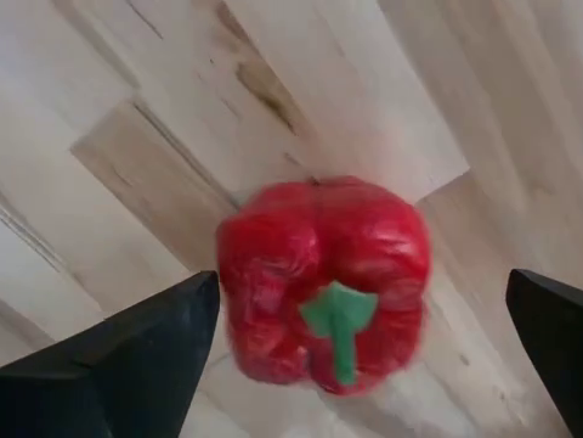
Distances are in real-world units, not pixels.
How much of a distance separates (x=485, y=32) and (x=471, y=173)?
0.178 ft

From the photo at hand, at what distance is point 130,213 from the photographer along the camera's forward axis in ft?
0.600

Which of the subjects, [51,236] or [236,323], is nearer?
[236,323]

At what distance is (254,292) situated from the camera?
0.109 meters

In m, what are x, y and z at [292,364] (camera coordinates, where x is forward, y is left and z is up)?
(0.113, 0.000, -0.041)

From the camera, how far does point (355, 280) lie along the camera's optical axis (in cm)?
10.3

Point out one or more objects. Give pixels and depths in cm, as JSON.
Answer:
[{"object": "red pepper", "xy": [326, 282], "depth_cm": 10.5}]

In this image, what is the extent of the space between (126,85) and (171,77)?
1.8 cm

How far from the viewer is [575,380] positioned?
7.6cm

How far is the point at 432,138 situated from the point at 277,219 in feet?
0.275

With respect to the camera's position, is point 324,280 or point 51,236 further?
point 51,236

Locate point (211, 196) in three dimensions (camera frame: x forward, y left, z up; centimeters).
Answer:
(17.6, 3.4, 1.0)

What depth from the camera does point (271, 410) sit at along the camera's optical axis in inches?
9.18

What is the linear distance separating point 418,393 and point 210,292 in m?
0.171

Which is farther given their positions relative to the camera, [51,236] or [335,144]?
[51,236]

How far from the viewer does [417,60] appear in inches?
5.64

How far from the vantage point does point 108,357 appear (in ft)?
0.215

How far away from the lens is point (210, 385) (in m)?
0.227
